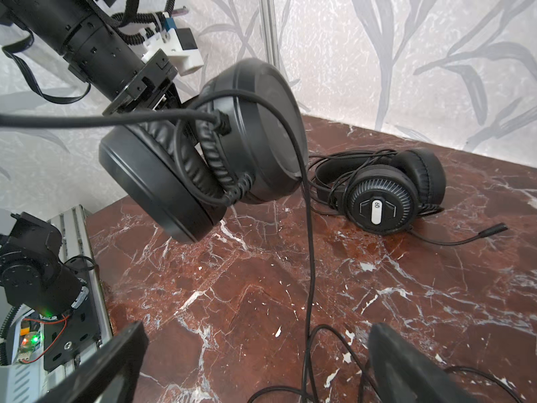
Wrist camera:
Question: To crop away whatever lies beyond the headphones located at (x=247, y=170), on the side opposite the smooth earcup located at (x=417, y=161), which edge of the image would you trim, right or left?
Answer: left

Question: If the photo is rotated 180 degrees, on which side of the headphones does the smooth earcup appear, left or right?
Answer: left

